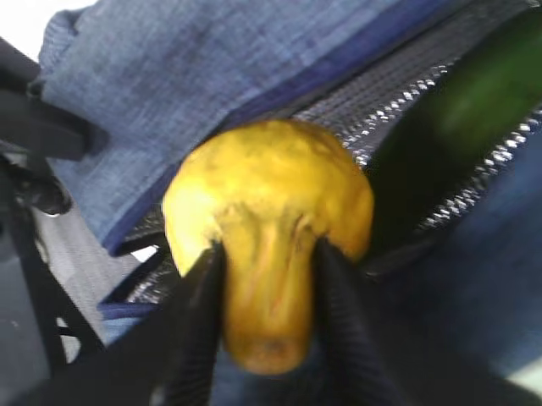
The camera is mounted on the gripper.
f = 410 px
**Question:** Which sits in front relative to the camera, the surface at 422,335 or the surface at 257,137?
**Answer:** surface at 422,335

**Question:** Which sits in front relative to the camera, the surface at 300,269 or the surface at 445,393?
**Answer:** surface at 445,393

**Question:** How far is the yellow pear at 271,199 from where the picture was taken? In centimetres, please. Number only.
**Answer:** 11

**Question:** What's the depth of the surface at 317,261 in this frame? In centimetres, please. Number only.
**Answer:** 11

